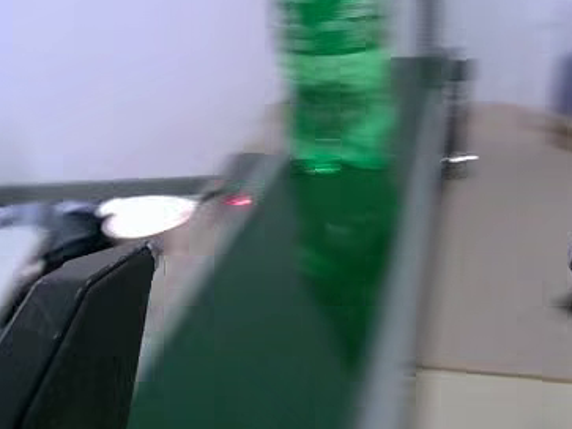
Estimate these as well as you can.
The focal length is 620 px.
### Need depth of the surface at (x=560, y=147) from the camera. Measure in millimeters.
483 millimeters.

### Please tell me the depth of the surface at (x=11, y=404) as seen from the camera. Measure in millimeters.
62 millimeters.

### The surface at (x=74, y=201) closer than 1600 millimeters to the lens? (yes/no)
Yes.

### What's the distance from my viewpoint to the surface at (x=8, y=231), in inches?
28.1 inches.

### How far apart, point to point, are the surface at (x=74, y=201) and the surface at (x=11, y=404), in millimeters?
757 millimeters.

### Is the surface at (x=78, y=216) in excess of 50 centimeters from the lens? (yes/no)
Yes.

